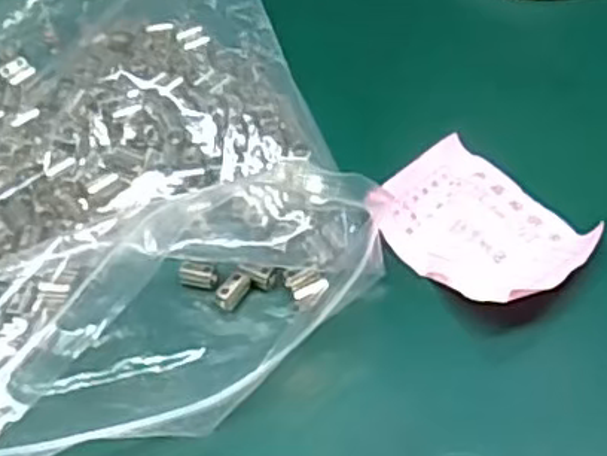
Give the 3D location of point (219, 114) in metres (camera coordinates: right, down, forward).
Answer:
(-0.040, -0.054, 0.410)

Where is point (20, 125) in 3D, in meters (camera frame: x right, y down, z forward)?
(-0.131, -0.047, 0.404)

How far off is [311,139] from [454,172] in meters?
0.07

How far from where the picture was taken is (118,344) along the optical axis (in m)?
0.35

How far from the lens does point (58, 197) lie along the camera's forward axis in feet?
1.25

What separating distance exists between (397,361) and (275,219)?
0.08 meters

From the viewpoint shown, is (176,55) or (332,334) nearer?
(332,334)

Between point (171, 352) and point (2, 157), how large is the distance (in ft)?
0.41

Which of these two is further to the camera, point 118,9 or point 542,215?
point 118,9

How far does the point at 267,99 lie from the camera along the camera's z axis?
417 mm

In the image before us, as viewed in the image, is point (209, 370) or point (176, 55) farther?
point (176, 55)

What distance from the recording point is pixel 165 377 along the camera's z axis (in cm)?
33.9

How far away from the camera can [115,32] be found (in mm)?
456

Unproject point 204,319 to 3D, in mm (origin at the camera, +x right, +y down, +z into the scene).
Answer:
(-40, 37, 356)

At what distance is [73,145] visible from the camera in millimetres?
395

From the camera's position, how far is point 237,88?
423 mm

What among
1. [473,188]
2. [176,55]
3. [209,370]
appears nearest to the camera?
[209,370]

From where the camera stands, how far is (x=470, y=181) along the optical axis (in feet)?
1.26

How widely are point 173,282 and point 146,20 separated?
0.543 ft

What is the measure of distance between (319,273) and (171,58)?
0.15 m

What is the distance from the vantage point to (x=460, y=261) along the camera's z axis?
354mm

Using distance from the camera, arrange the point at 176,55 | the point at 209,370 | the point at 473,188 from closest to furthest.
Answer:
the point at 209,370 → the point at 473,188 → the point at 176,55
